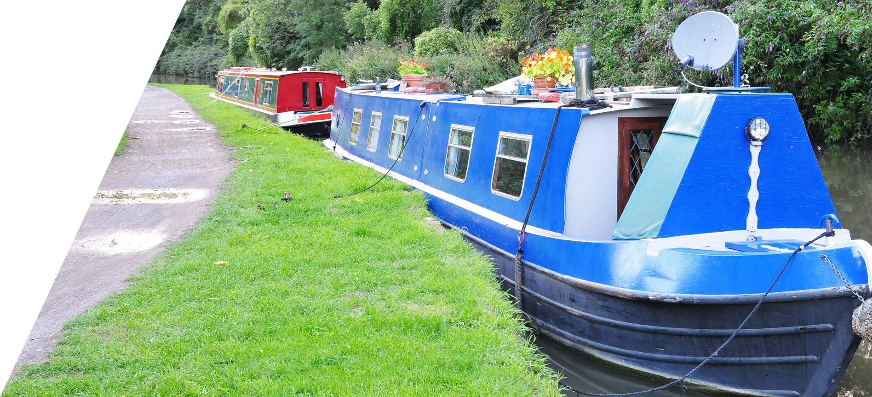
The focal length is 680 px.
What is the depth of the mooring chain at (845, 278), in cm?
419.5
